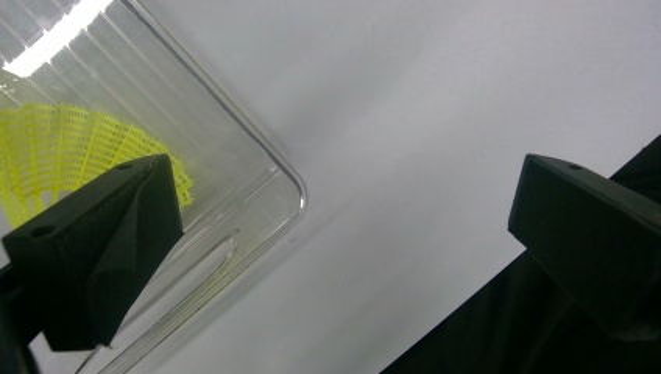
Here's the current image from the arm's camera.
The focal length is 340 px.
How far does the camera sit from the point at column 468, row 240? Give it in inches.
~8.1 in.

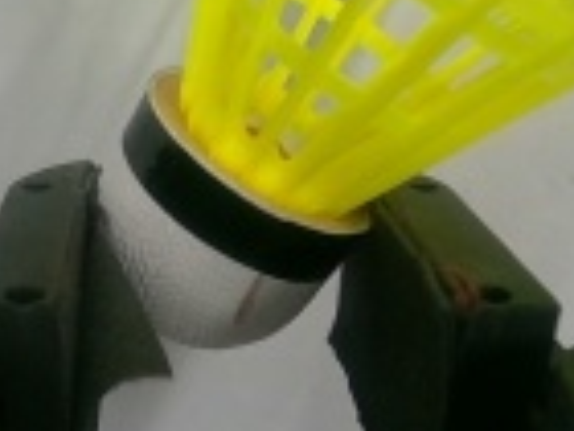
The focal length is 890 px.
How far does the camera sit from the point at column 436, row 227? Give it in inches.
~3.8 in.

